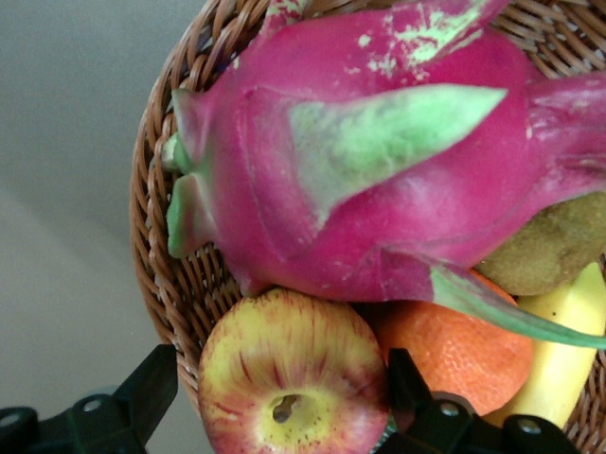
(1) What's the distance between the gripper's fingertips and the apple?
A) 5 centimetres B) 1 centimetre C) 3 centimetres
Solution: A) 5 centimetres
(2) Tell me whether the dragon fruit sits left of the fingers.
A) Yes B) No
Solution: B) No
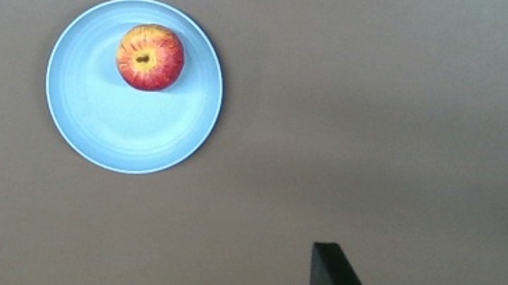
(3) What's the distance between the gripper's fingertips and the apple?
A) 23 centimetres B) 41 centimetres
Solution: B) 41 centimetres
